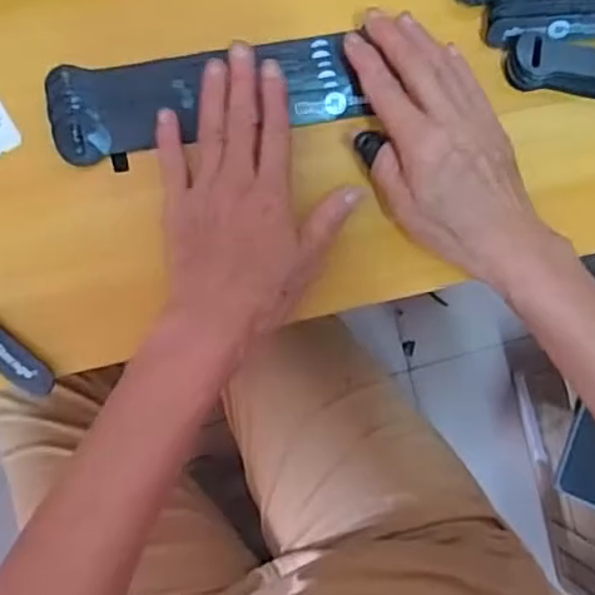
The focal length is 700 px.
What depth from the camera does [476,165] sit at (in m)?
0.36

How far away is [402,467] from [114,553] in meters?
0.25

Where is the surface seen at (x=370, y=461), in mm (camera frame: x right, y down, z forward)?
(54, 117, 515)

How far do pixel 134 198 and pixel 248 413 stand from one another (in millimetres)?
216

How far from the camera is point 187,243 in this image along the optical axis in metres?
0.36

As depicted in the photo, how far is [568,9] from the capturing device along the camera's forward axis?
0.40m

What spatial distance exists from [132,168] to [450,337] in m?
0.58

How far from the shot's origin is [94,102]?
40.0 centimetres

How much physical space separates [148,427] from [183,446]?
0.064 feet

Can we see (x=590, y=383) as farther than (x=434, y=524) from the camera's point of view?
No

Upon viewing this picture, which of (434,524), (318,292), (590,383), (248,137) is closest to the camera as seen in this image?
(590,383)

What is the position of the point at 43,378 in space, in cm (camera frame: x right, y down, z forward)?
(-13.6, 4.3, 39.0)

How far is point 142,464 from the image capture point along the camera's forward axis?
32.3 centimetres

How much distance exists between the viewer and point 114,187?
0.41m

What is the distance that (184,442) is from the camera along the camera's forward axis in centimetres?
33.5

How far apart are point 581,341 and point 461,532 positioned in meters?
0.20

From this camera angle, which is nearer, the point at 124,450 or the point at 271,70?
the point at 124,450

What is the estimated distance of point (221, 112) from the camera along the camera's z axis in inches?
15.39

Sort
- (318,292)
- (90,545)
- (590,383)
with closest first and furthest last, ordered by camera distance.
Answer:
(90,545)
(590,383)
(318,292)

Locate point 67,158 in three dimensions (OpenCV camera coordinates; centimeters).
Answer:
(-12.8, -7.9, 39.9)

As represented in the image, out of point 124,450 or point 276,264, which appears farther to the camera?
point 276,264

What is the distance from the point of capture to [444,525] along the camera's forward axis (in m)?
0.49

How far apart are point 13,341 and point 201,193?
128 mm
